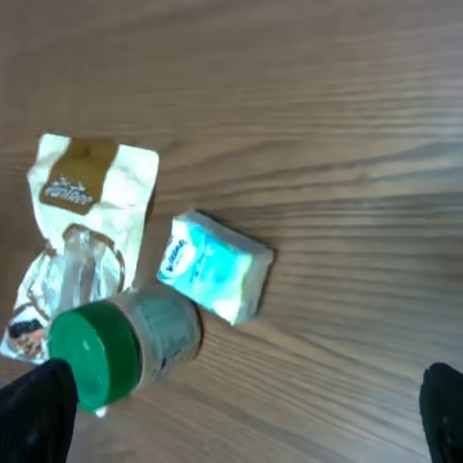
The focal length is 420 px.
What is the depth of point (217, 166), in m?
0.290
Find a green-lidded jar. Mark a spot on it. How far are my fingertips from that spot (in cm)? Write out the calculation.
Where the fingertips would meet: at (256, 382), depth ≈ 9.5 cm
Green-lidded jar: at (125, 336), depth ≈ 25.8 cm
Forward = object depth - fingertip depth = 25.8 - 9.5 = 16.3 cm
Right of the fingertips ≈ -8.2 cm
Down from the fingertips ≈ 3.1 cm
Distance = √(forward² + right² + down²) = √(16.3² + (-8.2)² + 3.1²) = 18.5 cm
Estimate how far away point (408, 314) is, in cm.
22.6
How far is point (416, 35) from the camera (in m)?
0.209
